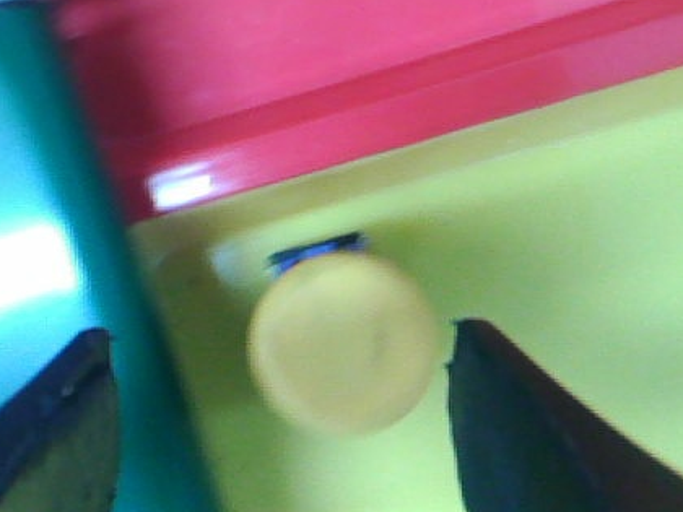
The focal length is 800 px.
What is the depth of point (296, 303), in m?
0.164
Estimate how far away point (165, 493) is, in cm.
17.2
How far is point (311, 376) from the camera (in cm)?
16.3
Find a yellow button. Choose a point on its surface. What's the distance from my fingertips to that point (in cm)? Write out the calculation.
Where the fingertips would meet: pixel (301, 387), depth ≈ 11.7 cm
Yellow button: pixel (345, 332), depth ≈ 16.2 cm
Forward = object depth - fingertip depth = 16.2 - 11.7 = 4.5 cm
Right of the fingertips ≈ 1.0 cm
Down from the fingertips ≈ 0.1 cm
Total distance = √(forward² + right² + down²) = √(4.5² + 1.0² + 0.1²) = 4.6 cm
